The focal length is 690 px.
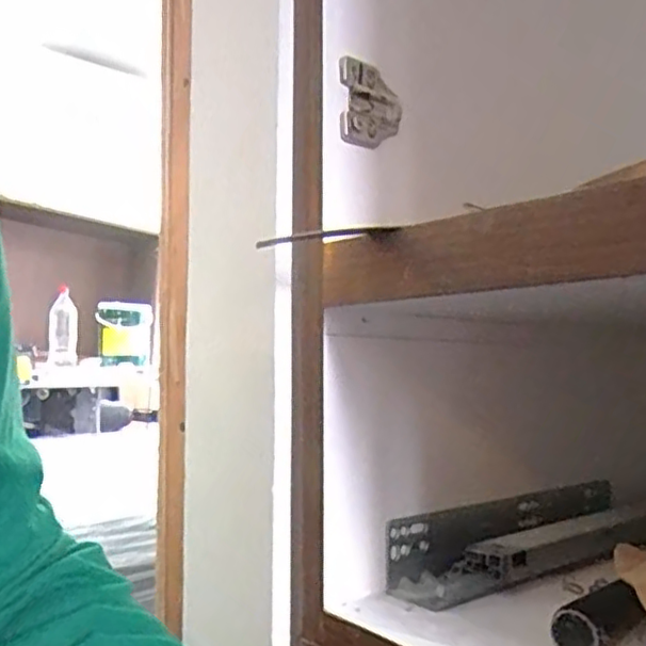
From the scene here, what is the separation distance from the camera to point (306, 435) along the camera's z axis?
0.42 m

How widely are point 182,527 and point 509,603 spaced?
0.789 ft

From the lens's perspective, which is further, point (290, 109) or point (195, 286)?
point (195, 286)

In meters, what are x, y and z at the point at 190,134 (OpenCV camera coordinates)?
(-0.099, -0.141, 0.518)

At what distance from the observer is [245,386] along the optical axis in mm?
464

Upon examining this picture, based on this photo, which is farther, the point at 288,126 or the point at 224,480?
the point at 224,480

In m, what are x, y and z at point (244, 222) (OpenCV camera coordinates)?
(-0.052, -0.067, 0.464)

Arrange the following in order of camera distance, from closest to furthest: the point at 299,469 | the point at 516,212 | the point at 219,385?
the point at 516,212, the point at 299,469, the point at 219,385

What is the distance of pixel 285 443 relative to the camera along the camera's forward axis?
1.413 ft

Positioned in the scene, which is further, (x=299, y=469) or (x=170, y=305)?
(x=170, y=305)

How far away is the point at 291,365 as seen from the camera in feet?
1.41

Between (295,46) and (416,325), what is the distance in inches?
7.66

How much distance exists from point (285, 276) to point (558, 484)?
28.7cm

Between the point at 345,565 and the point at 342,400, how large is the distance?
99 millimetres

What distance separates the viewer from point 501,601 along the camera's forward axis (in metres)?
0.42

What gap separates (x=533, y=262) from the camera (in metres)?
0.31

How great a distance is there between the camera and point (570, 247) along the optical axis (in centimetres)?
29.3

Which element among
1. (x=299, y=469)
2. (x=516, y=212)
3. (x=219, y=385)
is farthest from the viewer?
(x=219, y=385)

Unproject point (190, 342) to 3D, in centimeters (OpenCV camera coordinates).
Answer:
(-9.8, 1.5, 51.0)

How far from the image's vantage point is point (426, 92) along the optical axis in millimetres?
559

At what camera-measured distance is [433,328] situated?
47.3 cm

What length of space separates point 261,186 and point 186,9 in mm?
185

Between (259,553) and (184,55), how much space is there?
377 millimetres
